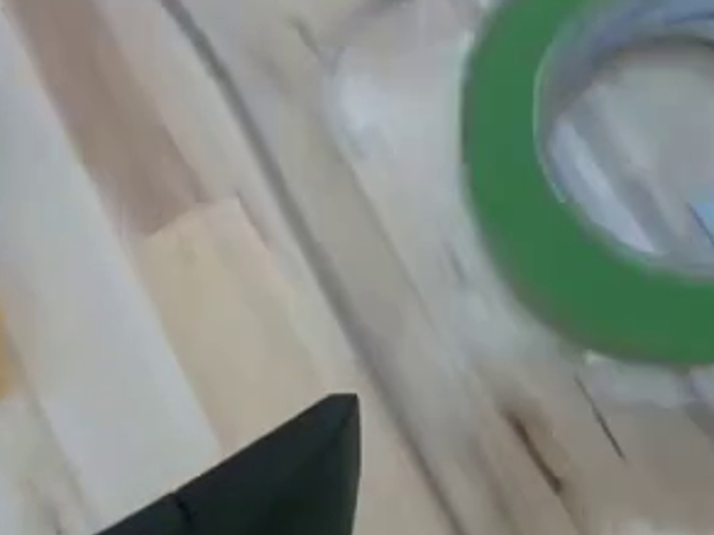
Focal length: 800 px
Compare the spot at x=585, y=23 with the spot at x=272, y=247: which one is closer to the camera?
Options: the spot at x=585, y=23 | the spot at x=272, y=247
=> the spot at x=585, y=23
Figure out whether the spot at x=62, y=116 or the spot at x=624, y=164 is nearer the camera.
Options: the spot at x=624, y=164 | the spot at x=62, y=116
=> the spot at x=624, y=164
how far away is the spot at x=206, y=113 from the camera in this shot
Options: 15.2 inches | 10.1 inches | 6.7 inches | 4.4 inches
=> 10.1 inches
Report the point-to-point distance between the spot at x=360, y=355 and the spot at x=233, y=50.
Options: 4.1 inches | 1.9 inches | 8.6 inches
=> 4.1 inches
How far back from the lens is the spot at x=360, y=355?
Options: 27.1 inches | 15.8 inches | 5.4 inches | 9.2 inches
=> 9.2 inches
Work out how far the spot at x=233, y=50 is from the camera's viewpoint.
Options: 10.1 inches | 17.6 inches
=> 10.1 inches
